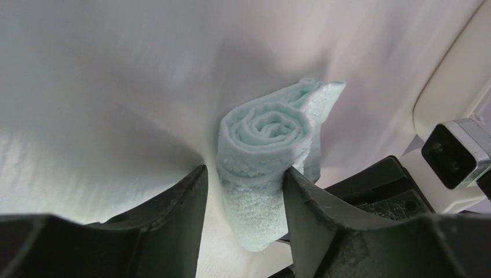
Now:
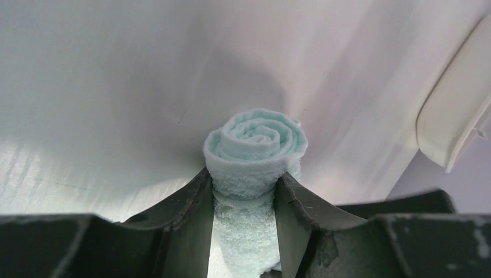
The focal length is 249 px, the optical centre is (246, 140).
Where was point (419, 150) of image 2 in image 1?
[416, 135]
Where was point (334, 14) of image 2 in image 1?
[321, 34]
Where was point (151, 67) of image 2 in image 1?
[138, 120]
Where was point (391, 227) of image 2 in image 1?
on the gripper
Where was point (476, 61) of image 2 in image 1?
[473, 50]
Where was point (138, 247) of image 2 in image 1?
on the gripper
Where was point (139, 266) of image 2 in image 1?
on the gripper
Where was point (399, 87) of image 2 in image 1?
[393, 84]
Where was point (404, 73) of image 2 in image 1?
[398, 70]
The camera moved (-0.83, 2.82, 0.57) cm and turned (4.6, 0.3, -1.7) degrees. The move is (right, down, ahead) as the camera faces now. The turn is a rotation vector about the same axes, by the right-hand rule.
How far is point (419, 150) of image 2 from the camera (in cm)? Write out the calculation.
In image 1: (416, 135)
Lens distortion: small
Corrected for the turn = (416, 135) rotated by (-4.6, -0.3, 1.7) degrees = (414, 160)
Disparity in y = 160 - 150 = 10 px
Pixels from centre = 160 - 140 = 20 px
Depth = (focal length · move down - pixels from centre · move ahead) / disparity = (249 · 2.82 - 20 · 0.57) / 10 = (702.18 - 11.4) / 10 = 690.78 / 10 = 69.1 cm
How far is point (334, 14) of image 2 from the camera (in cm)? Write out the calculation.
In image 1: (321, 34)
Lens distortion: small
Corrected for the turn = (321, 34) rotated by (-4.6, -0.3, 1.7) degrees = (320, 59)
Disparity in y = 59 - 14 = 45 px
Pixels from centre = 59 - 140 = -81 px
Depth = (focal length · move down - pixels from centre · move ahead) / disparity = (249 · 2.82 - (-81) · 0.57) / 45 = (702.18 - (-46.17)) / 45 = 748.35 / 45 = 16.6 cm
